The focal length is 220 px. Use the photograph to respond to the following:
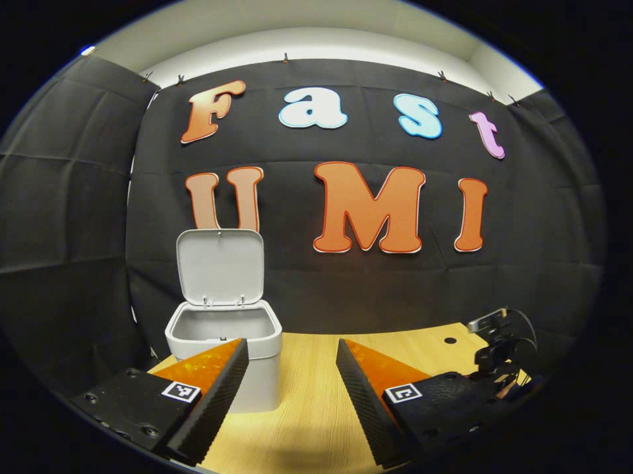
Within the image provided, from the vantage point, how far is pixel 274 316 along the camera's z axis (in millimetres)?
410

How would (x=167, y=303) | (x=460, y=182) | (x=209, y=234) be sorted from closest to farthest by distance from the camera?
(x=209, y=234) < (x=460, y=182) < (x=167, y=303)

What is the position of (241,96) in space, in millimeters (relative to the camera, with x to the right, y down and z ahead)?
(-301, -699, 677)

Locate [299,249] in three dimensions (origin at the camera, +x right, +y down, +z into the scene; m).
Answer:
(-0.056, 0.047, 0.709)

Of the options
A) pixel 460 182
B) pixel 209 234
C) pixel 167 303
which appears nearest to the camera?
pixel 209 234

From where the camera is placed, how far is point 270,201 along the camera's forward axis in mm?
685

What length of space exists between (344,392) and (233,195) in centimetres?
81.4

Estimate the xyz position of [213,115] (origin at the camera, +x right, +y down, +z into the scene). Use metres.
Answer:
(-0.422, -0.603, 0.684)

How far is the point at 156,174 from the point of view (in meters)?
0.673

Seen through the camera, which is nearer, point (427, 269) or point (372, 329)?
point (427, 269)

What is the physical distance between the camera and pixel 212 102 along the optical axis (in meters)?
0.678

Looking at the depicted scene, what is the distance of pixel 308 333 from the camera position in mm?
789

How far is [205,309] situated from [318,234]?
0.434m

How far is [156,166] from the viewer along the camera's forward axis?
67.0 cm

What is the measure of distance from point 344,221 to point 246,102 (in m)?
0.693

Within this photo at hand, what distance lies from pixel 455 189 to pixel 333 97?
60.5cm

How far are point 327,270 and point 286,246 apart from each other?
17.0 centimetres

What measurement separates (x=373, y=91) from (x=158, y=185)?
1.001 meters

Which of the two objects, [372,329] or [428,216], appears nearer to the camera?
[428,216]

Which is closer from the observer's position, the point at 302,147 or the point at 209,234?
the point at 209,234

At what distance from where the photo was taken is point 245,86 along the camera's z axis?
67.5 cm

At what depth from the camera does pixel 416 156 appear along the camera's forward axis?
643 mm

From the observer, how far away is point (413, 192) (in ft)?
2.121
